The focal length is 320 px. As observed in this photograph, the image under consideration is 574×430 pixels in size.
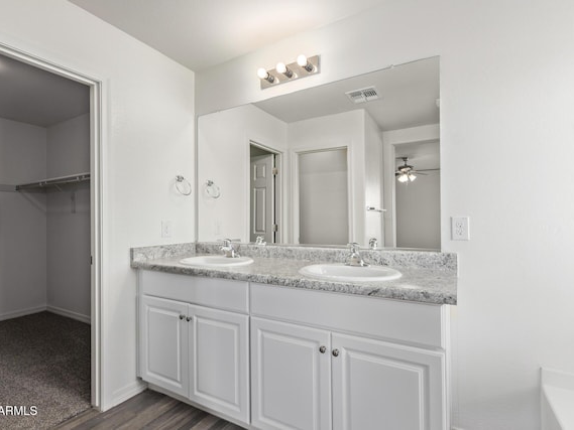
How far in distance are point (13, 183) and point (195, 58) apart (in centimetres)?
296

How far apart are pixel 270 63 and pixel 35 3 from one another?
1308 millimetres

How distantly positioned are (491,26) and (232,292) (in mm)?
1831

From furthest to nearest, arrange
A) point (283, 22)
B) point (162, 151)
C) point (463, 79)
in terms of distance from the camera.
point (162, 151)
point (283, 22)
point (463, 79)

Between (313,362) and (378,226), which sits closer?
(313,362)

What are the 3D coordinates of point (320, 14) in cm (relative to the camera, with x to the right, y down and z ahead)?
(20, -118, 190)

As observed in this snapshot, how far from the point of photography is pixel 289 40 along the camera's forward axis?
214cm

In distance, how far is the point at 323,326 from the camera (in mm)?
1444

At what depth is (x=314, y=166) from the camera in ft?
7.06

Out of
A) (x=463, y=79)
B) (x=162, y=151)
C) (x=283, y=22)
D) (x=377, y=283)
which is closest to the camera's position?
(x=377, y=283)

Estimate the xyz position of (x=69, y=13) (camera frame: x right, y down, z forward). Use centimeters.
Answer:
(-121, -112, 181)

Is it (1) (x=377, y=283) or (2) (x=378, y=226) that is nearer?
(1) (x=377, y=283)

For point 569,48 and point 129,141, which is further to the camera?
point 129,141

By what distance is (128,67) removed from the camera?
212cm

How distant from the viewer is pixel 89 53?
1903 millimetres

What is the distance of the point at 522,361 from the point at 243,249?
1.73 m

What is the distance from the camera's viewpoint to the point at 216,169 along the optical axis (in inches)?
101

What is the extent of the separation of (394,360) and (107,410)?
5.70 ft

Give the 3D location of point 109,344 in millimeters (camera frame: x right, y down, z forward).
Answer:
(-1090, 799, 1998)

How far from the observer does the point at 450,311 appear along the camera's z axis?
1.64 m

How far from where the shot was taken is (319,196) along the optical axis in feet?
6.99

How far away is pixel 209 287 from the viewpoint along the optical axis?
1.79 metres

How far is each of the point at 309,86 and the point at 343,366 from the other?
1637 mm
